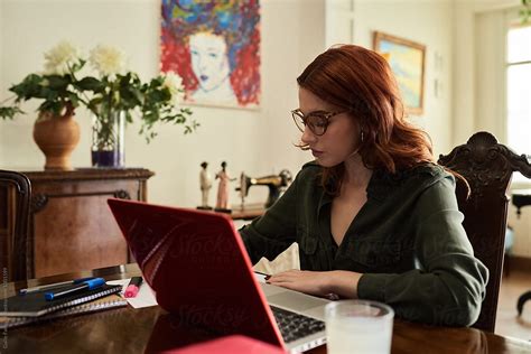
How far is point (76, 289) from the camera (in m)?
1.007
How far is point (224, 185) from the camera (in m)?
3.119
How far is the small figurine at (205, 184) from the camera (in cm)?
309.4
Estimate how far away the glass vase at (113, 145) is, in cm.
248.2
